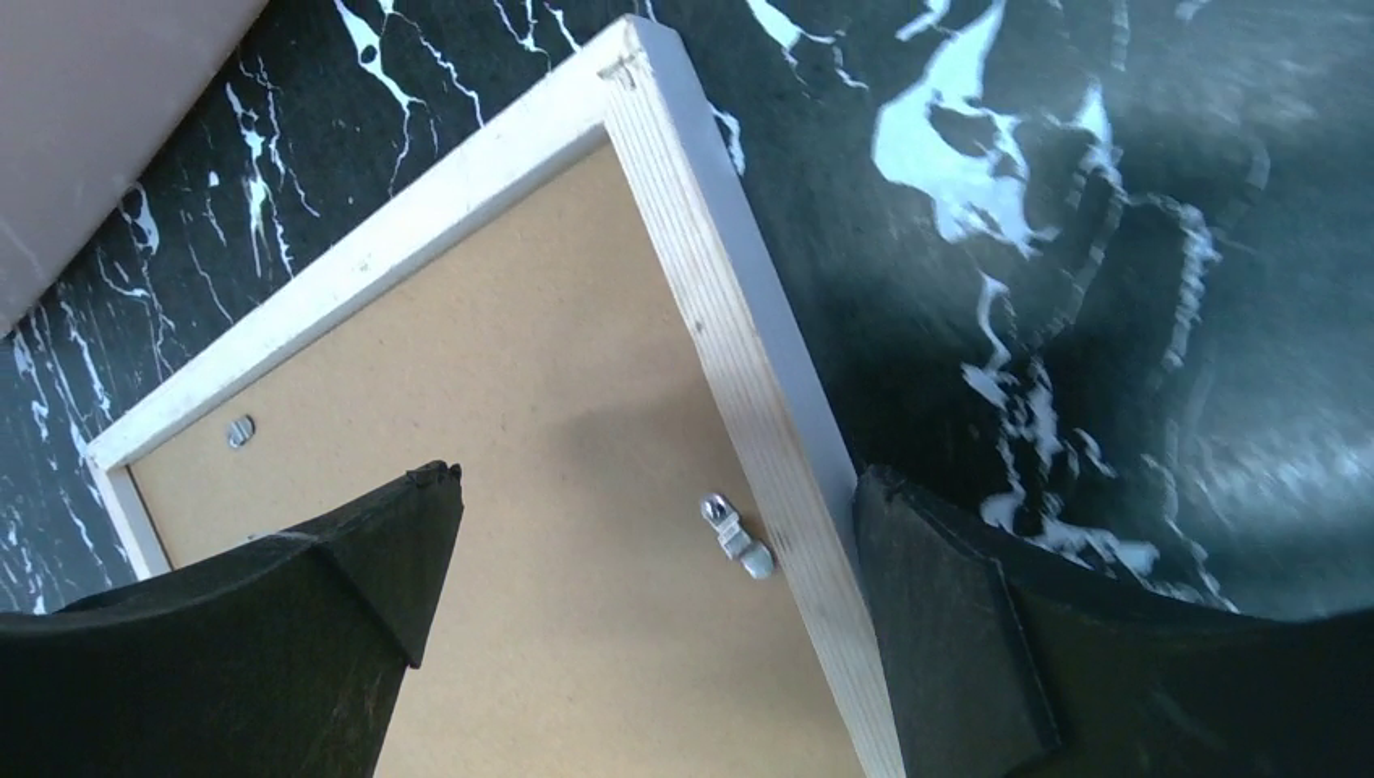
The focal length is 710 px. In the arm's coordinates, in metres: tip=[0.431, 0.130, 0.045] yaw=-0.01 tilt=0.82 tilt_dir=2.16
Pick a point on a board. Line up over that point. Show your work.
Board: at (551, 487)
Going straight down, the gripper lands at: (698, 453)
Gap right in the picture ≈ -0.046 m
Gap up in the picture ≈ -0.016 m
Picture right, in the arm's axes = (cos(yaw), sin(yaw)) = (cos(-0.01), sin(-0.01)) = (1.000, -0.010)
Picture up, in the arm's axes = (-sin(yaw), cos(yaw)) = (0.010, 1.000)
Move = gap right × picture right + gap up × picture up = -0.046 × (1.000, -0.010) + (-0.016) × (0.010, 1.000) = (-0.046, -0.016) m
New position = tip + move = (0.431, 0.130) + (-0.046, -0.016) = (0.385, 0.114) m
Length of the move = √((-0.046)² + (-0.016)²) = 0.049 m
Already lined up (within 0.02 m)? 0.049 ≥ 0.02, so no
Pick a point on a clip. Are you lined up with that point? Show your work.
Clip: at (738, 535)
Going straight down, the gripper lands at: (698, 453)
Gap right in the picture ≈ 0.011 m
Gap up in the picture ≈ -0.018 m
Picture right, in the arm's axes = (cos(yaw), sin(yaw)) = (cos(-0.01), sin(-0.01)) = (1.000, -0.010)
Picture up, in the arm's axes = (-sin(yaw), cos(yaw)) = (0.010, 1.000)
Move = gap right × picture right + gap up × picture up = 0.011 × (1.000, -0.010) + (-0.018) × (0.010, 1.000) = (0.011, -0.018) m
New position = tip + move = (0.431, 0.130) + (0.011, -0.018) = (0.442, 0.112) m
Length of the move = √(0.011² + (-0.018)²) = 0.021 m
Lined up (within 0.02 m)? 0.021 ≥ 0.02, so no
